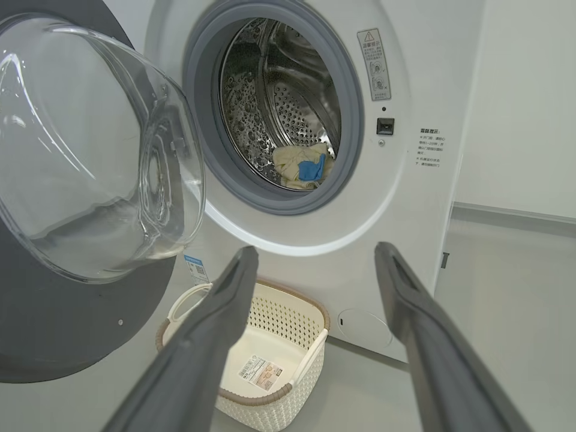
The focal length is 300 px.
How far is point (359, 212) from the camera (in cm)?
46.1
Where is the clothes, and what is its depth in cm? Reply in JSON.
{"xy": [300, 165], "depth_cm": 61.0}
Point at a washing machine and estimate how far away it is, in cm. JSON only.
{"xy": [414, 197], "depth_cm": 38.9}
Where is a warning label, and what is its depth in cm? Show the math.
Pixel: (374, 65)
Edge pixels: (367, 30), (383, 99)
Size in pixels = √((383 - 367)² + (99 - 30)²) = 71 px
Actual size ≈ 7.9 cm
Depth = focal length · actual size / size in pixels = 300 · 7.9 / 71 = 33.4 cm
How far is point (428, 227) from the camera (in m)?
0.40
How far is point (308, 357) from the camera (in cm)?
44.2
